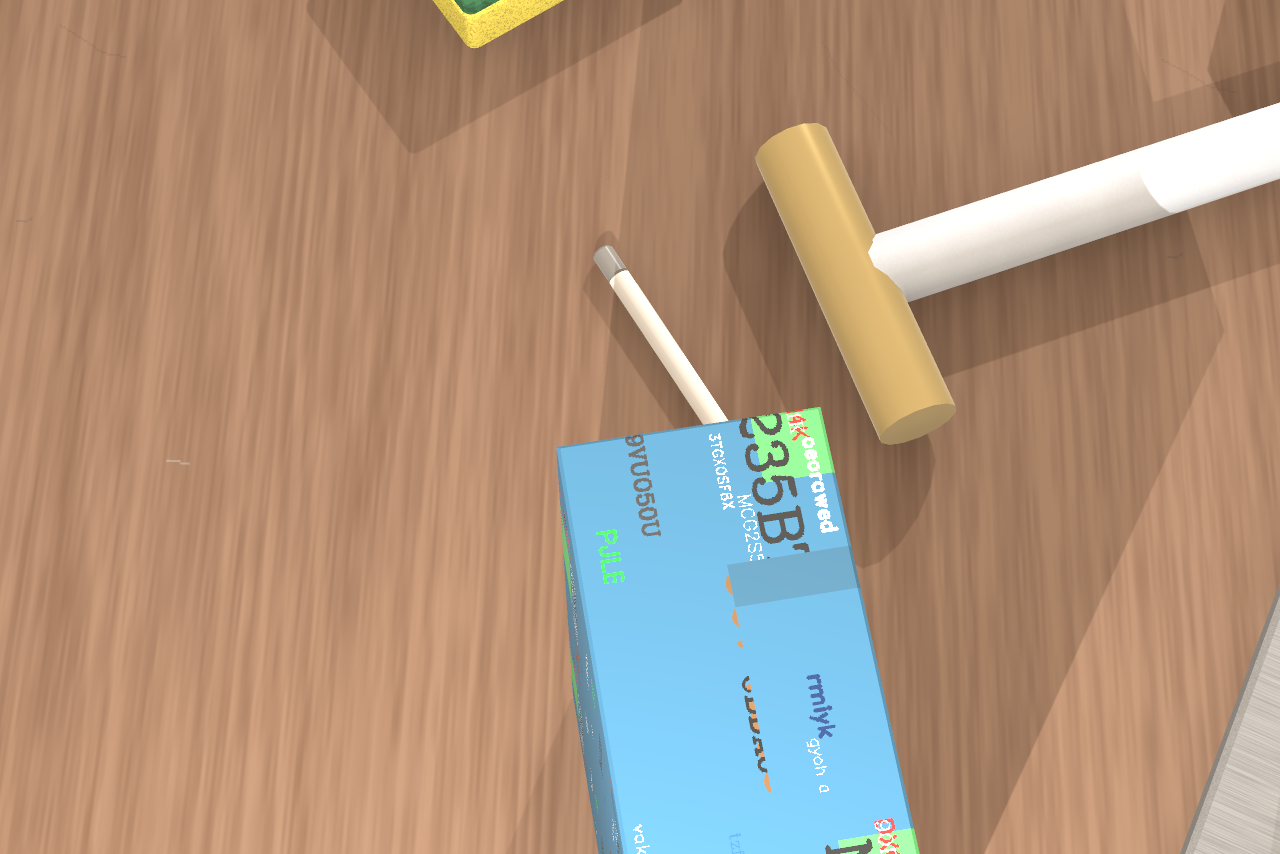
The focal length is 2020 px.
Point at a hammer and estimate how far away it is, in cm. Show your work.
Pixel: (976, 242)
Endpoints: (817, 298), (1200, 128)
Apparent size = sqrt((1200 - 817)^2 + (298 - 128)^2) = 419 px
True size ≈ 14.8 cm
Distance = focal length * true size / apparent size = 2020 * 14.8 / 419 = 71.4 cm
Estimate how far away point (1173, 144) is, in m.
0.683
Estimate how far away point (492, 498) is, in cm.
65.6
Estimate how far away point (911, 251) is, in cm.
66.4
